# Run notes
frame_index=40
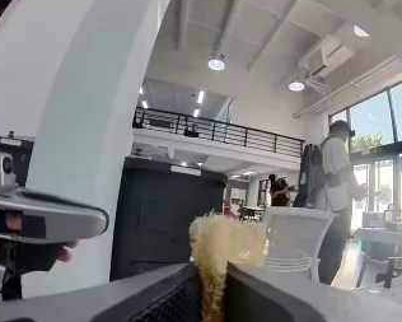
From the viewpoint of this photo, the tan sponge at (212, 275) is 0.1 m away.
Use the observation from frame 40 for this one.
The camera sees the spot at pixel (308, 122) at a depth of 6.8 m.
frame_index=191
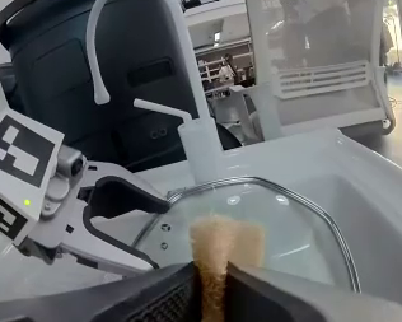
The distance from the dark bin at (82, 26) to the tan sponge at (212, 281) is 0.6 m.
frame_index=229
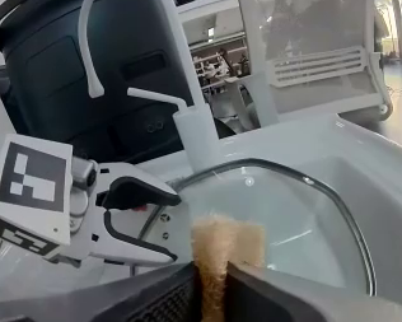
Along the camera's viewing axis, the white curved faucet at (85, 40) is 0.3 m out.
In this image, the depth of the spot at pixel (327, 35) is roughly 0.4 m.
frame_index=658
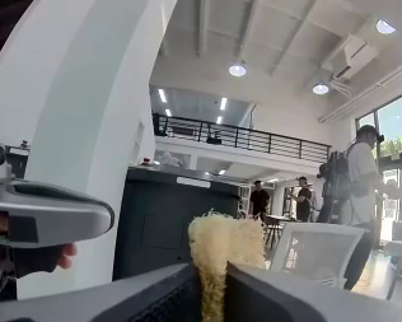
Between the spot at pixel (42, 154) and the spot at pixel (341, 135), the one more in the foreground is the spot at pixel (42, 154).
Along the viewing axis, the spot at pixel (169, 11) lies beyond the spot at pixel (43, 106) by 0.3 m.
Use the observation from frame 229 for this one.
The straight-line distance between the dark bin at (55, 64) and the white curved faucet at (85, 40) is 0.2 m.
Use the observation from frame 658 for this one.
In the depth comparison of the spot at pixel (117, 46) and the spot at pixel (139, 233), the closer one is the spot at pixel (117, 46).
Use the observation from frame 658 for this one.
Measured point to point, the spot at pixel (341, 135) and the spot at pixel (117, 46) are 7.4 m apart.
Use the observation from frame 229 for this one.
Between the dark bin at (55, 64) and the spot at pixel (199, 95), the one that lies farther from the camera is the dark bin at (55, 64).
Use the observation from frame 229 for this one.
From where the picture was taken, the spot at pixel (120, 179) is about 0.2 m away.
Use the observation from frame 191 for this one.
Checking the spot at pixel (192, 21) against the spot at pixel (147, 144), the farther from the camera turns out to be the spot at pixel (192, 21).
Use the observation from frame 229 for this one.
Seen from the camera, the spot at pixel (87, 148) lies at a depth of 0.5 m.
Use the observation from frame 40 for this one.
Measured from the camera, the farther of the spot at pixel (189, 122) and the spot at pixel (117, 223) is the spot at pixel (189, 122).
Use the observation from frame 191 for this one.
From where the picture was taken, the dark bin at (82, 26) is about 0.4 m away.
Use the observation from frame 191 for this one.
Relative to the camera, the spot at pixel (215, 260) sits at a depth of 0.1 m.
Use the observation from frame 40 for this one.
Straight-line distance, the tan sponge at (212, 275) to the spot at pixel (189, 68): 6.6 m.
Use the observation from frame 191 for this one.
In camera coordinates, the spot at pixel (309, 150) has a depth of 0.3 m.
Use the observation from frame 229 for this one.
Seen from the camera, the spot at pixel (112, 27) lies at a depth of 0.4 m.
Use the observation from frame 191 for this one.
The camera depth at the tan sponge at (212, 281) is 0.1 m.
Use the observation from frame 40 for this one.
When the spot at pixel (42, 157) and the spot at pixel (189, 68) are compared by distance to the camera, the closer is the spot at pixel (42, 157).
